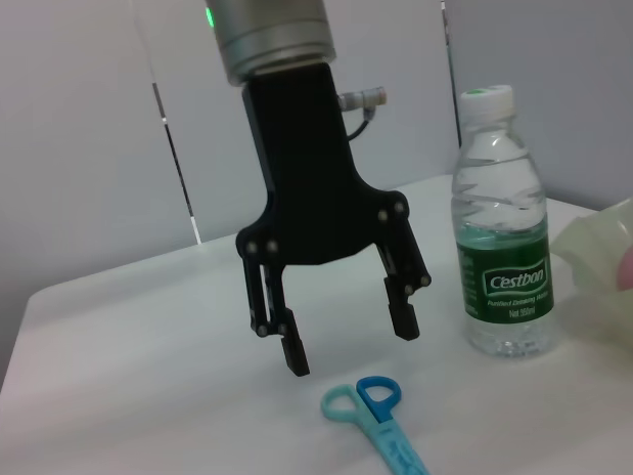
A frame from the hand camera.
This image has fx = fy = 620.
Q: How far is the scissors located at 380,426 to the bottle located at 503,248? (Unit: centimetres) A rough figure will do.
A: roughly 13 centimetres
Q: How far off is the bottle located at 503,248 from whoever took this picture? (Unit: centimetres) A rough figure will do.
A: 39 centimetres or so.
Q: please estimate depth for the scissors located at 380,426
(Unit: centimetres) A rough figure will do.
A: Maybe 37 centimetres.
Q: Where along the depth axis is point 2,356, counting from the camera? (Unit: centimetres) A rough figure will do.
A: Its depth is about 81 centimetres.
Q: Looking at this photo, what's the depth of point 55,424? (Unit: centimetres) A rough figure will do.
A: Estimated at 46 centimetres.
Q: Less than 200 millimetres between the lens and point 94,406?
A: no
